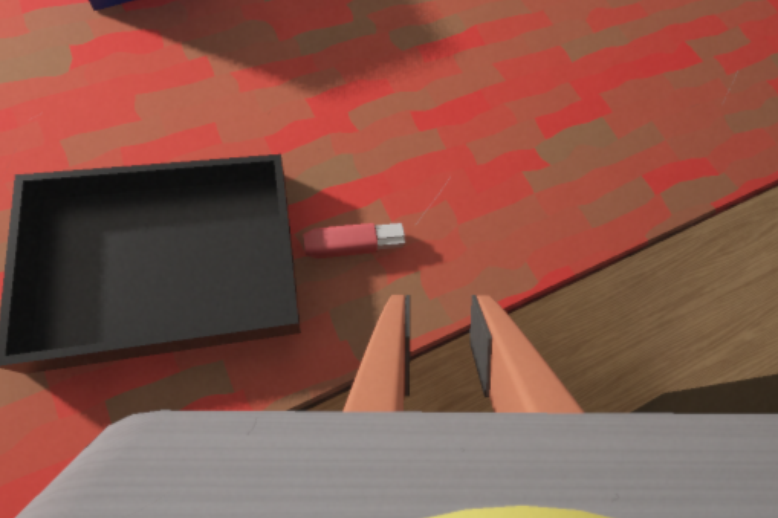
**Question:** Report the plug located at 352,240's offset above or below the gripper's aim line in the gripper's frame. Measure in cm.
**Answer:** 0.3cm up

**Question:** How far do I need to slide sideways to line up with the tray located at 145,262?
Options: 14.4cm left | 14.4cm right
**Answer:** 14.4cm left

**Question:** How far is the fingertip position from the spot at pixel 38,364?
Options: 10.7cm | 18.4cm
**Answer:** 18.4cm

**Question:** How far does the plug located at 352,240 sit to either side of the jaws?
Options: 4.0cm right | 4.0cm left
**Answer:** 4.0cm left

